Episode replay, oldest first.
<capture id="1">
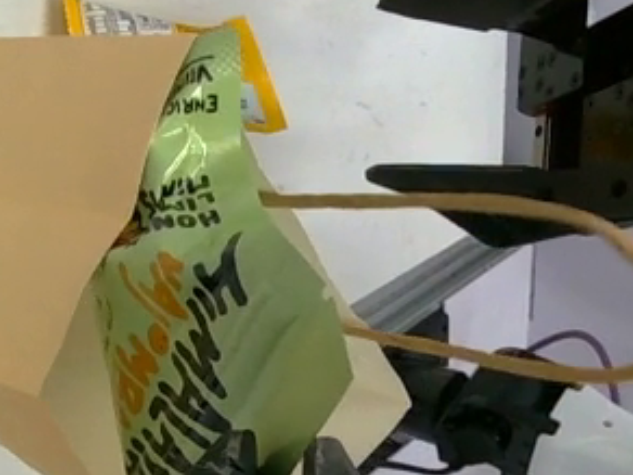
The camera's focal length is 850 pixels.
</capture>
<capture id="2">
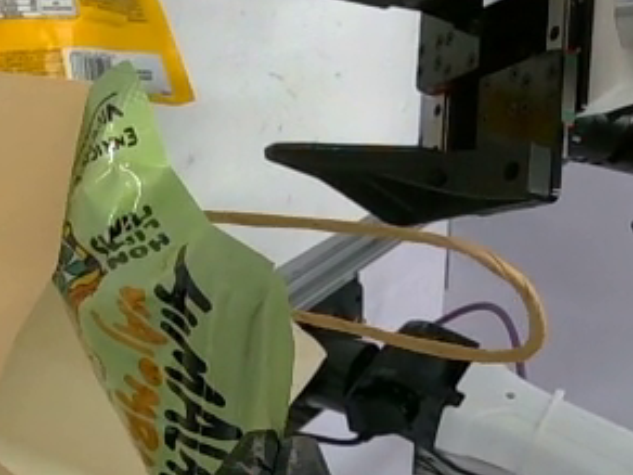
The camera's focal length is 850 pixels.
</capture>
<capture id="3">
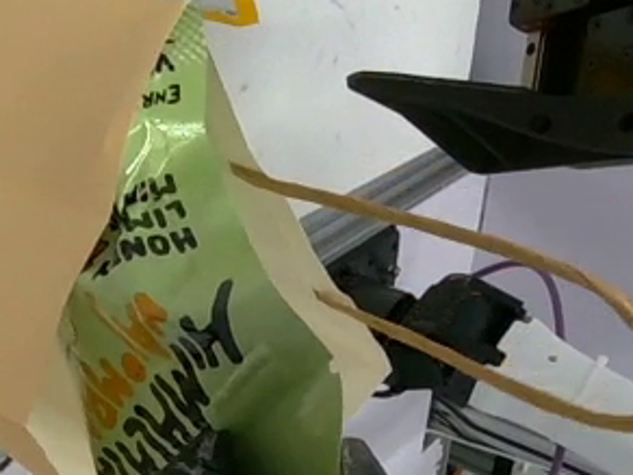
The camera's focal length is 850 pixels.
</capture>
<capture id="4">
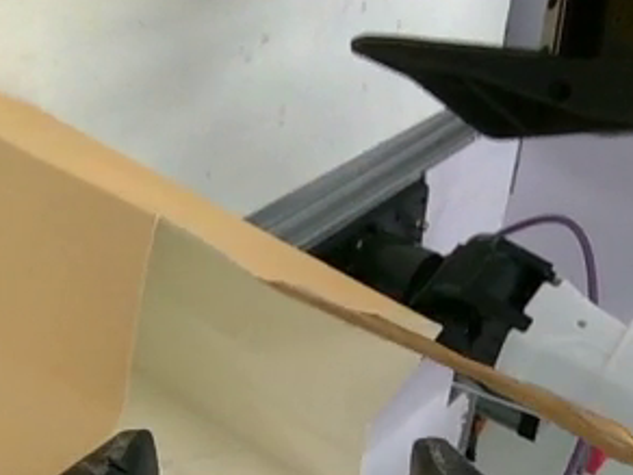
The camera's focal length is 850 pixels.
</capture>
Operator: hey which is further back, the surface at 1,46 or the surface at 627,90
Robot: the surface at 1,46
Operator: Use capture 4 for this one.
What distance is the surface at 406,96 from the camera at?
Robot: 66.4 cm
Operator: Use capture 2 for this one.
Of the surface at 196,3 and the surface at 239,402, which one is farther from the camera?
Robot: the surface at 196,3
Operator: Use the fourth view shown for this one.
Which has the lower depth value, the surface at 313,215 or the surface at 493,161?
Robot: the surface at 313,215
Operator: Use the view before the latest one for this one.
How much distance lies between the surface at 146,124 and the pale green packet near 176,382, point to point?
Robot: 4.7 cm
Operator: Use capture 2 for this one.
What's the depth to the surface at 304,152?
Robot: 37.8 cm
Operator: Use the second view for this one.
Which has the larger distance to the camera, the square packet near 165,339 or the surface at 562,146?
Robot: the surface at 562,146
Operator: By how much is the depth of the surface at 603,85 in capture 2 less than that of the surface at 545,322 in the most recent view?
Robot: 23.4 cm
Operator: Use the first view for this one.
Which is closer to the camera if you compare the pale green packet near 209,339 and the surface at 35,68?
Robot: the pale green packet near 209,339
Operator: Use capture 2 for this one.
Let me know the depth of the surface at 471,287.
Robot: 93.1 cm
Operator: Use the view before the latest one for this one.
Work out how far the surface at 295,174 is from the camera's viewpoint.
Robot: 59.8 cm
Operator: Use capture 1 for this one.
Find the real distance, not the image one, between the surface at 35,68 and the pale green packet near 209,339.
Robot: 9.6 cm
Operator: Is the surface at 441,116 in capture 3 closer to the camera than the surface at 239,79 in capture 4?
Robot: yes
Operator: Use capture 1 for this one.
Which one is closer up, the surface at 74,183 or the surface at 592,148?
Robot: the surface at 74,183
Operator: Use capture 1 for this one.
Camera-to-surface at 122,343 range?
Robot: 17.7 cm
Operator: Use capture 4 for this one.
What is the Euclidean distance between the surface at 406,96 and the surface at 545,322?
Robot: 20.5 cm
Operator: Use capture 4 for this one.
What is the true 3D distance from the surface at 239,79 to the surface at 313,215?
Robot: 12.9 cm
